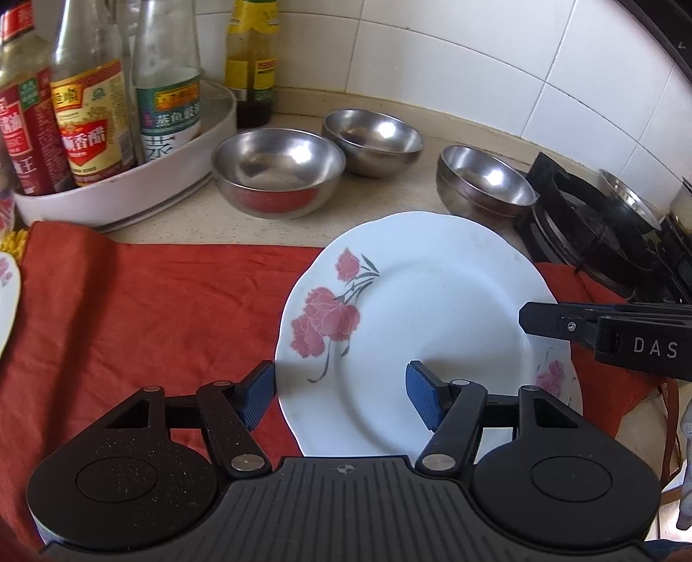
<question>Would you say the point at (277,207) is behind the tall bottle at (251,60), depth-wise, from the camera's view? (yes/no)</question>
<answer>no</answer>
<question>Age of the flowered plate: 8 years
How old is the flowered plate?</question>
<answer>8 years</answer>
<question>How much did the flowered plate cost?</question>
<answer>Can't tell from the photo</answer>
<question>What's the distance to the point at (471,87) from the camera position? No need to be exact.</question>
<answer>40 cm from the camera.</answer>
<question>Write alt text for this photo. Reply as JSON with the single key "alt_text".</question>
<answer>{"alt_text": "A black gripper at a floral white plate on a kitchen counter with a red cloth, metal bowls and bottles"}</answer>
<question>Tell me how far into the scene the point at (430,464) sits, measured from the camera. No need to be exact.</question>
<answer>Roughly 6 cm.</answer>
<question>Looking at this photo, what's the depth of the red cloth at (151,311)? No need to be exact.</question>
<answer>Roughly 19 cm.</answer>
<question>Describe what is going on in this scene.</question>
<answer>A black gripper is positioned at a white plate decorated with pink flowers, on a kitchen counter partly covered by a red cloth. Behind it are shiny metal bowls, a white tray holding bottles, and a black stove on the right. The wall at the back is covered in white tiles.</answer>
